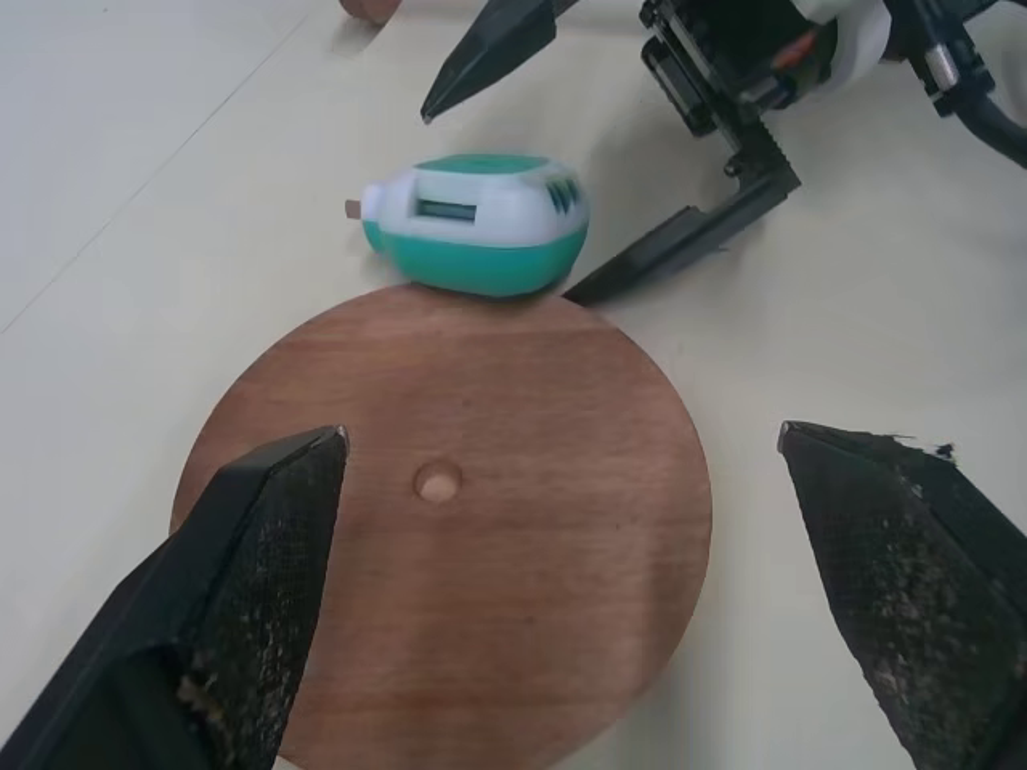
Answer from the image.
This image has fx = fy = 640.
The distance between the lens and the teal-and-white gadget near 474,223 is 0.185 metres.
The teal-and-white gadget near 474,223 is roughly 0.044 metres across.
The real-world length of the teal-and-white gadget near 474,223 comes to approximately 0.073 metres.
